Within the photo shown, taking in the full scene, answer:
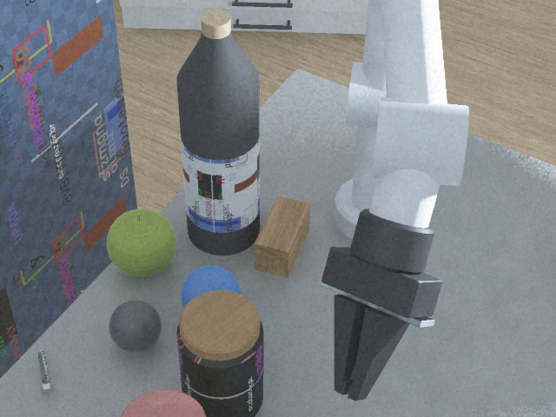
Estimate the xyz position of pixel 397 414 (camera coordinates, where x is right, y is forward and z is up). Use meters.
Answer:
(0.125, 1.107, -0.216)

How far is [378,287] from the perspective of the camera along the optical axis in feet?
2.995

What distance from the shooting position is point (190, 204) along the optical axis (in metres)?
1.225

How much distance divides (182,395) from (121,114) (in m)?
0.904

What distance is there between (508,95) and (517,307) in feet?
5.355

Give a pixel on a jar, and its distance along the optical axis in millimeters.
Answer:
(221, 354), 999 millimeters

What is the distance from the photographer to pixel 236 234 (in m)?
1.241

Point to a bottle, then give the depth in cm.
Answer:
[220, 140], 113.1 cm

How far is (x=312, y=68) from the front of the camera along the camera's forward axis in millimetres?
2831

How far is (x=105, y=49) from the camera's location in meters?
1.690

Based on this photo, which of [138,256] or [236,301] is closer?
[236,301]

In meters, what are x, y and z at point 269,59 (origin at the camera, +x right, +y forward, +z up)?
(-0.022, 2.856, 0.402)

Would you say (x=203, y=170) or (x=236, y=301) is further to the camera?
(x=203, y=170)

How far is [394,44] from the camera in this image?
0.946 metres

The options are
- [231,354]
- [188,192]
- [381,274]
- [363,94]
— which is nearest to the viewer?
[381,274]

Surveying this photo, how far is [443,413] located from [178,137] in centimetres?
162.5

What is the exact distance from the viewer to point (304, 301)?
121.3 cm

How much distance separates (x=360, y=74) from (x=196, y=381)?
372 mm

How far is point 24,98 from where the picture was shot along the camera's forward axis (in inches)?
61.20
